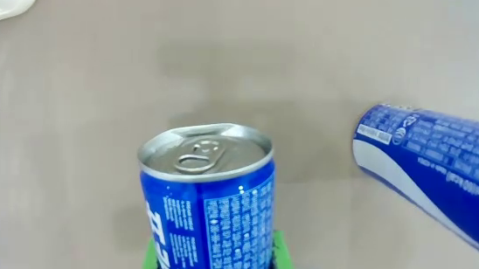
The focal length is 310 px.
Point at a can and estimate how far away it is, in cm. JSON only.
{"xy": [208, 175], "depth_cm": 10.5}
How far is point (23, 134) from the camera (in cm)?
18.1
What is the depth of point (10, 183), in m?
0.19
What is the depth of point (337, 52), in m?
0.18
